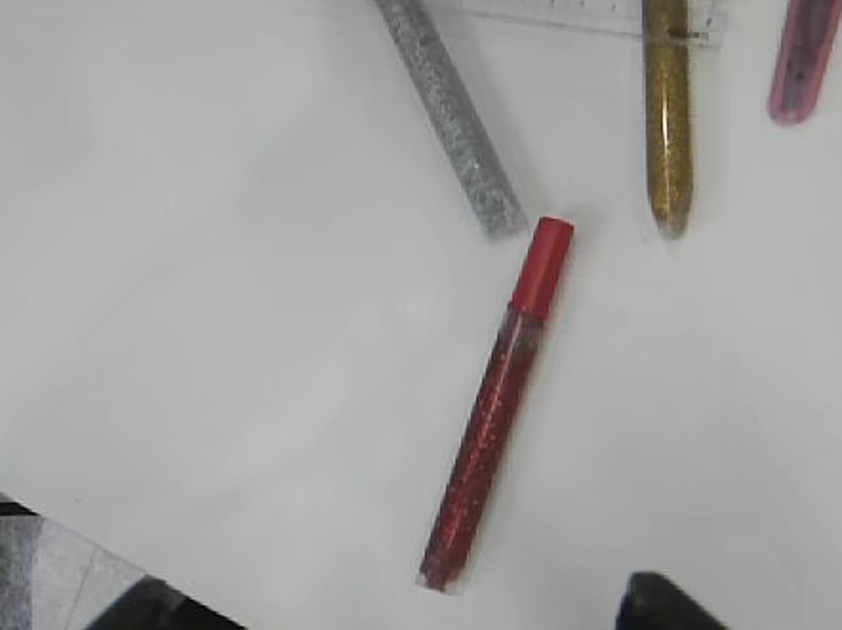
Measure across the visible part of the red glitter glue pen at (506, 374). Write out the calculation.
Physical span ≈ 13.0 cm
Edge pixels: (435, 589), (558, 221)
Span in the image = √((558 - 435)² + (589 - 221)²) = 388 px
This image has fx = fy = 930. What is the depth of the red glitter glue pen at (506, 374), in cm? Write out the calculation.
Distance = focal length · physical span / span in the image = 930 · 13.0 / 388 = 31.2 cm
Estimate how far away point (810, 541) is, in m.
0.293
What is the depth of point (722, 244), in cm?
30.3
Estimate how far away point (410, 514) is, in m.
0.332
